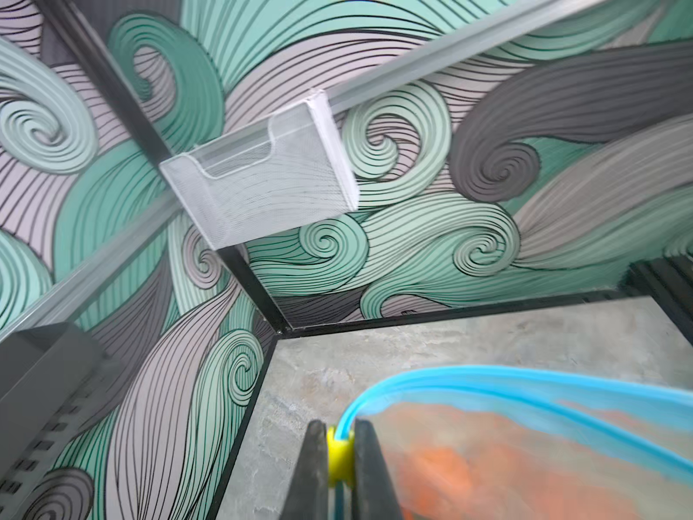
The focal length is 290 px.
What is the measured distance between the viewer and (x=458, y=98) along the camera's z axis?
417 mm

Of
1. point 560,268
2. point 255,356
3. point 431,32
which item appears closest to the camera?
point 431,32

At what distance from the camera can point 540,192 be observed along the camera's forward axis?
18.96 inches

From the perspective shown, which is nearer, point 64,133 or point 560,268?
point 64,133

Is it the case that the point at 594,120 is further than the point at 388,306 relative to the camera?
No

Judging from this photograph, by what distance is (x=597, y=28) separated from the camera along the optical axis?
35.8 cm

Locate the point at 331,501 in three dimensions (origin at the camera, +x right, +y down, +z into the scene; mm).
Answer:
(-4, 57, 72)

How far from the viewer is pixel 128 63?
0.435m

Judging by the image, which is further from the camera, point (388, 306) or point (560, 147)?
point (388, 306)

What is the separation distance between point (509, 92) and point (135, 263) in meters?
0.598

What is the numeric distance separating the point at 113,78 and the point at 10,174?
20.1cm

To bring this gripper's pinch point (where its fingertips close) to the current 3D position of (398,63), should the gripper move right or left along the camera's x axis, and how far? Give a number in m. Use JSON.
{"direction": "right", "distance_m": 0.068}

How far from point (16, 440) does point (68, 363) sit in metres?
0.055

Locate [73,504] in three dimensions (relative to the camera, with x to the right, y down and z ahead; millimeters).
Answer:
(-333, 279, 339)

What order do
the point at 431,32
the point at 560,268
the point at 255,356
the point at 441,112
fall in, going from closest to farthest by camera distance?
the point at 431,32, the point at 441,112, the point at 560,268, the point at 255,356

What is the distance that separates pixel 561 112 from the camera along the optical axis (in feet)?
1.356

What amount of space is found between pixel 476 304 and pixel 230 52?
0.618 metres

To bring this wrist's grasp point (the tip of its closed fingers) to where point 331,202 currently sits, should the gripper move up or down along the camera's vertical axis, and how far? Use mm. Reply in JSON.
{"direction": "up", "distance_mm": 128}

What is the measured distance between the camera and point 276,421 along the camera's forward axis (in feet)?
1.821

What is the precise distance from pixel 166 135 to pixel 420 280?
1.760ft

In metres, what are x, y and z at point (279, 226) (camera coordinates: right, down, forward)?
(-0.108, -0.049, 0.459)

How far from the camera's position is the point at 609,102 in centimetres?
40.1

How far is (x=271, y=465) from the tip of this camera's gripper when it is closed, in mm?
511

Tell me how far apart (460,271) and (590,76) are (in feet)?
1.074

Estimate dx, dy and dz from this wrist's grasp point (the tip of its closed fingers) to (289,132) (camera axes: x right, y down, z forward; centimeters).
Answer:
(-7.2, -20.7, 28.6)

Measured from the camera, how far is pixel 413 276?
0.613 m

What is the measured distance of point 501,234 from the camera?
0.532m
